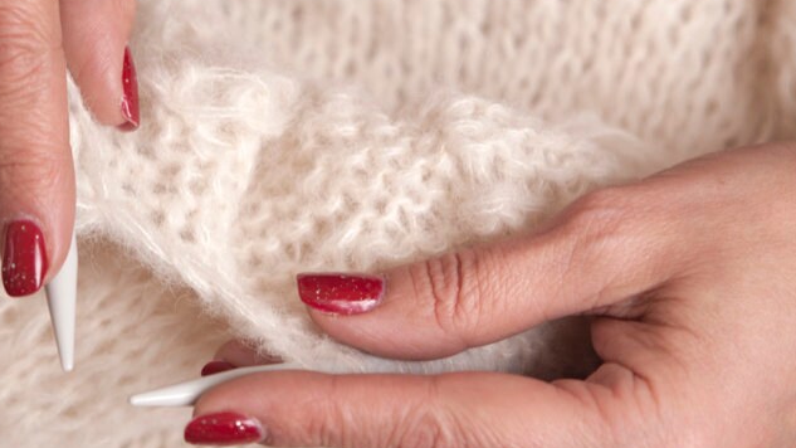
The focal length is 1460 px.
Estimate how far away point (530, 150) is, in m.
0.315
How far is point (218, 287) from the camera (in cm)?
30.3
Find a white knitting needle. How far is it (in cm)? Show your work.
Position in the image: (201, 386)
Opposite edges: (130, 403), (301, 366)
Size in pixels = sqrt((301 - 130)**2 + (403 - 366)**2) = 175 px
True size ~ 3.4 cm
Distance = focal length * true size / size in pixels = 1460 * 3.4 / 175 = 28.4 cm
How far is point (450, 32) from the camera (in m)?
0.368
